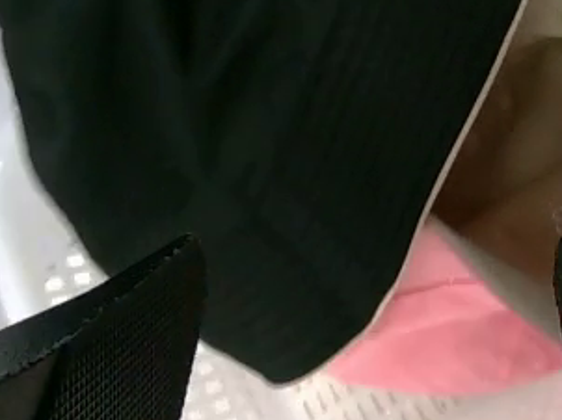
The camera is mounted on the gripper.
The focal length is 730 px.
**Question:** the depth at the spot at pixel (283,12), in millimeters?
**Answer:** 247 millimeters

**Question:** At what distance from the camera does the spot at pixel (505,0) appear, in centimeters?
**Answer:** 20.9 centimeters

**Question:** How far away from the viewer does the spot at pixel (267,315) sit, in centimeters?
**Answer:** 28.5 centimeters

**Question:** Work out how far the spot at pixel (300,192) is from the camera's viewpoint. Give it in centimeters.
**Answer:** 25.7 centimeters

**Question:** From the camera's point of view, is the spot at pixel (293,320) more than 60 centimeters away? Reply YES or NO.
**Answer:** NO

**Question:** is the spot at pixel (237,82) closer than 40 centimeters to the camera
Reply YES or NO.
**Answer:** YES

